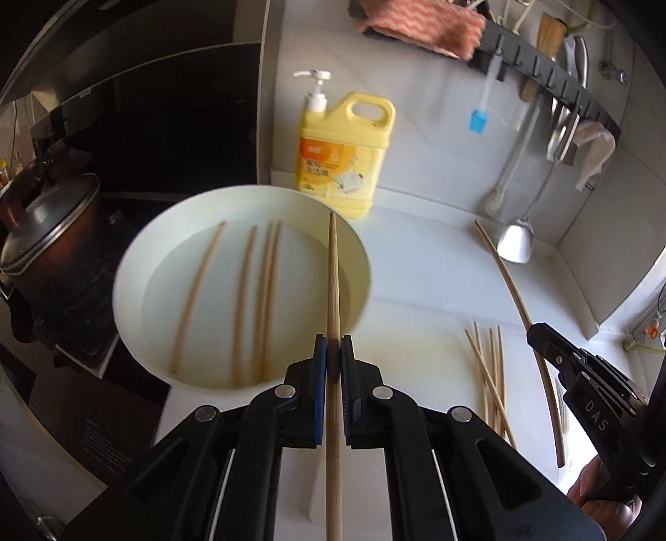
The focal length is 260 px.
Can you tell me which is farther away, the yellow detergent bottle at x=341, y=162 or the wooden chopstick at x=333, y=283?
That would be the yellow detergent bottle.
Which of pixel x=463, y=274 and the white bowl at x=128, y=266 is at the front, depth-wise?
The white bowl at x=128, y=266 sits closer.
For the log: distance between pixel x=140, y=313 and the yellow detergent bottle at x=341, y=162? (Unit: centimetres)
My estimate is 34.8 centimetres.
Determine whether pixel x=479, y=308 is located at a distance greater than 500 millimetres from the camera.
no
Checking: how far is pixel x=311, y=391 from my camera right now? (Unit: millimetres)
Its depth is about 79 millimetres.
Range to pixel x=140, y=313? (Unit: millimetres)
Depth: 236 millimetres.
